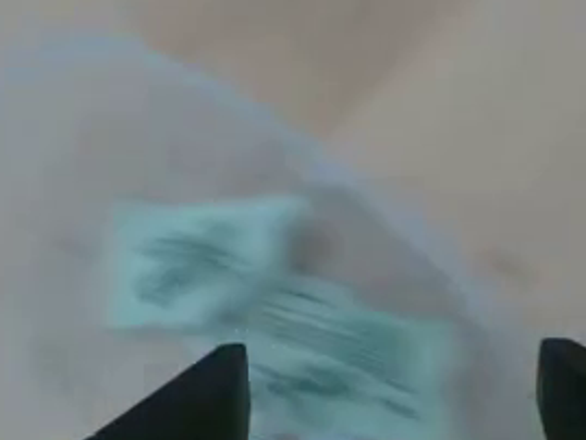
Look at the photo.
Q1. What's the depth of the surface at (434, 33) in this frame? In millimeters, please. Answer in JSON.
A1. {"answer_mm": 185}

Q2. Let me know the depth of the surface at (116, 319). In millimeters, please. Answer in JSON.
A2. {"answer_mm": 193}

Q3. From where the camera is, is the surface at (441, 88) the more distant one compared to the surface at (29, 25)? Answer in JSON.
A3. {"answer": false}

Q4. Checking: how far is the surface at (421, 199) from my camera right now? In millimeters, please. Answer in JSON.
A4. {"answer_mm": 175}

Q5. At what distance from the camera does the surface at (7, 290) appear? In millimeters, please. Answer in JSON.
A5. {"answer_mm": 206}

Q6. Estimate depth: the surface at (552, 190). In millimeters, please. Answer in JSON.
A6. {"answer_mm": 166}

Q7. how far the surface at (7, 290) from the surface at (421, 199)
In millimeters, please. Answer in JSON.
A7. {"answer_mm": 121}

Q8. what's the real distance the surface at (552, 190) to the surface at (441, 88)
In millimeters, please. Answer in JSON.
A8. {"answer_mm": 39}

